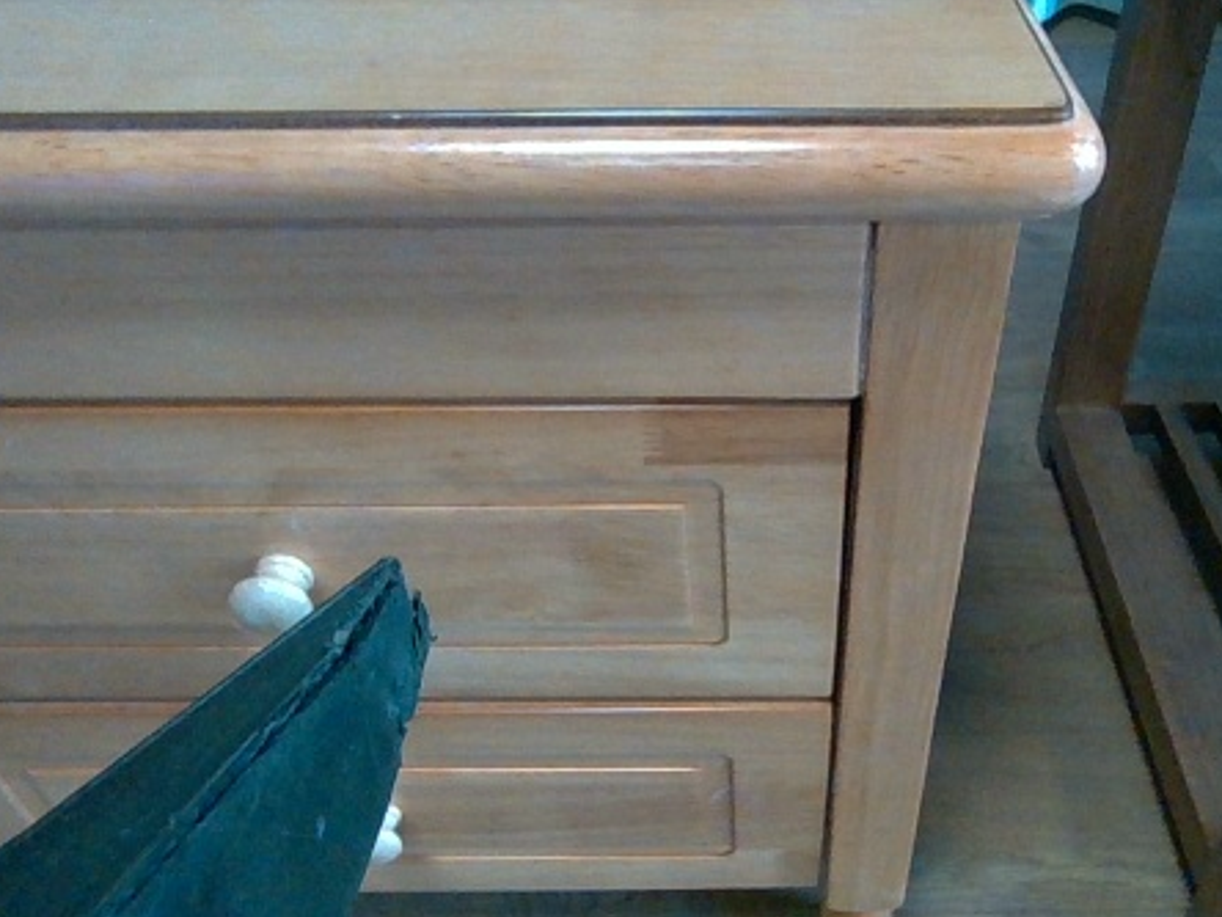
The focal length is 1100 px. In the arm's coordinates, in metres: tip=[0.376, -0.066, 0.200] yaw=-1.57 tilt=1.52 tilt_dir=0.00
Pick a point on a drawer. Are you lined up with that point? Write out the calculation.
Drawer: pixel (238, 312)
Spot straight below the gripper: (833, 810)
Offset right in the picture ≈ -0.148 m
Offset up in the picture ≈ 0.175 m
Picture right, in the arm's axes = (cos(yaw), sin(yaw)) = (cos(-1.57), sin(-1.57)) = (0.001, -1.000)
Picture up, in the arm's axes = (-sin(yaw), cos(yaw)) = (1.000, 0.001)
Move = offset right × picture right + offset up × picture up = -0.148 × (0.001, -1.000) + 0.175 × (1.000, 0.001) = (0.175, 0.148) m
Target = tip + move = (0.376, -0.066) + (0.175, 0.148) = (0.551, 0.082) m
Length of the move = √(0.175² + 0.148²) = 0.229 m
Lined up (within 0.02 m)? 0.229 ≥ 0.02, so no
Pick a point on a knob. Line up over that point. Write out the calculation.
Knob: pixel (268, 601)
Spot straight below the gripper: (833, 810)
Offset right in the picture ≈ -0.164 m
Offset up in the picture ≈ 0.169 m
Picture right, in the arm's axes = (cos(yaw), sin(yaw)) = (cos(-1.57), sin(-1.57)) = (0.001, -1.000)
Picture up, in the arm's axes = (-sin(yaw), cos(yaw)) = (1.000, 0.001)
Move = offset right × picture right + offset up × picture up = -0.164 × (0.001, -1.000) + 0.169 × (1.000, 0.001) = (0.169, 0.164) m
Target = tip + move = (0.376, -0.066) + (0.169, 0.164) = (0.545, 0.098) m
Length of the move = √(0.169² + 0.164²) = 0.235 m
Already lined up (within 0.02 m)? 0.235 ≥ 0.02, so no
